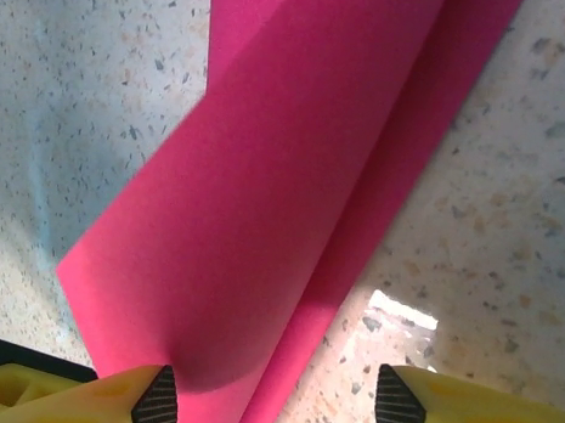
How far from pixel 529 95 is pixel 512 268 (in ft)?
0.10

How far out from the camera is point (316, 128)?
8.5 centimetres

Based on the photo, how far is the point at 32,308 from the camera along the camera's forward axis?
25.4 cm

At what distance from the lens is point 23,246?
24.3 centimetres

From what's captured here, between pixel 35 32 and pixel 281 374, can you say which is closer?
pixel 281 374

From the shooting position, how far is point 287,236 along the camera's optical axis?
0.10 metres

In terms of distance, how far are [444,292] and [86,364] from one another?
0.605ft

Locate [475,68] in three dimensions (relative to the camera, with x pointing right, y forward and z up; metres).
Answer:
(0.033, 0.081, 0.024)

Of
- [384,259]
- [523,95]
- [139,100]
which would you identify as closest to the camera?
[523,95]

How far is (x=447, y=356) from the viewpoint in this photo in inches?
3.78

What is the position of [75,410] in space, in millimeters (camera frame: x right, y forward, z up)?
(-31, 70, -30)

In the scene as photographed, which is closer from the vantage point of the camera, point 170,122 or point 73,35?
point 170,122

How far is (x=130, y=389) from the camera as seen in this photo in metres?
0.08

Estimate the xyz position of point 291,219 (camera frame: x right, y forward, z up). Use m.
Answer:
(0.002, 0.093, -0.002)

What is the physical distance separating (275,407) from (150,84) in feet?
0.33

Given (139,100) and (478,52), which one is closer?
(478,52)

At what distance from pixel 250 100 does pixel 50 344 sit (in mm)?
218

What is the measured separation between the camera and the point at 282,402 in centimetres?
12.6

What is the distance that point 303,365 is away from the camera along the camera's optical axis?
4.71 inches

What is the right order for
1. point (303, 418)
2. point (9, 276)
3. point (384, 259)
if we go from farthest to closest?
point (9, 276) → point (303, 418) → point (384, 259)

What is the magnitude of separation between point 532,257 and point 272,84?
0.05 m

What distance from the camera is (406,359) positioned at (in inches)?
4.04

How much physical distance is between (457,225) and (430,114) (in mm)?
21
